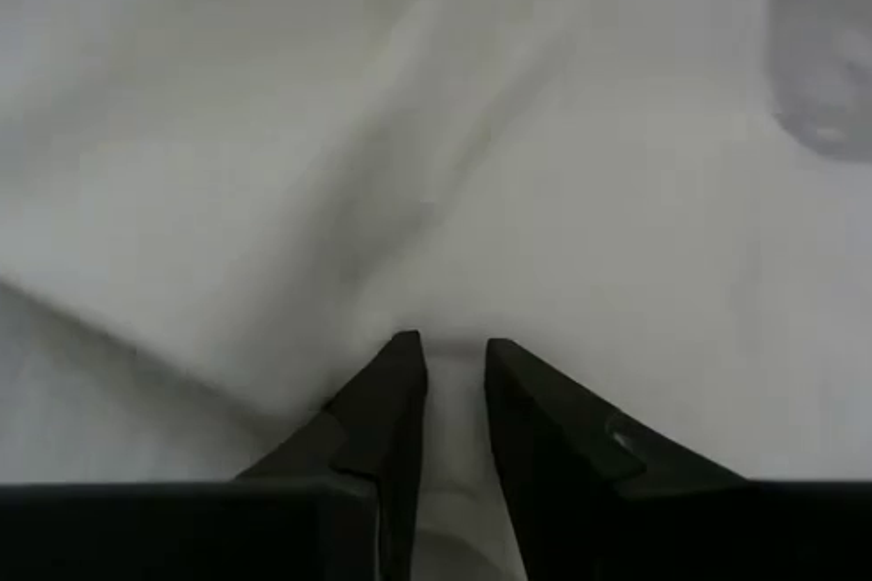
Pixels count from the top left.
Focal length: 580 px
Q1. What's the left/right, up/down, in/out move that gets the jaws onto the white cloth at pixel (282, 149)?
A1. left: 3.2cm; up: 3.9cm; forward: 1.4cm

